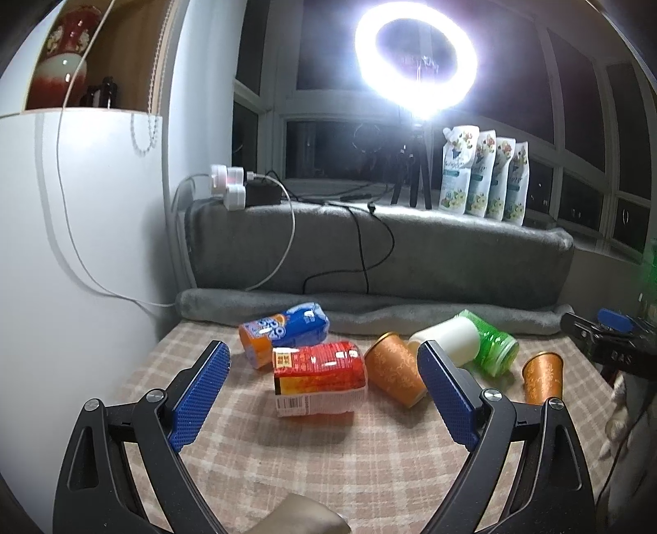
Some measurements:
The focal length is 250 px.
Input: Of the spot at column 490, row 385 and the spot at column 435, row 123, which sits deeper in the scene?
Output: The spot at column 435, row 123.
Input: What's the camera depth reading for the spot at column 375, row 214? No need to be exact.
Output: Approx. 393 mm.
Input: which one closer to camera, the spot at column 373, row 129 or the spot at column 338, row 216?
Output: The spot at column 338, row 216.
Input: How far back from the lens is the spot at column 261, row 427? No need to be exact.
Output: Approx. 239 mm.
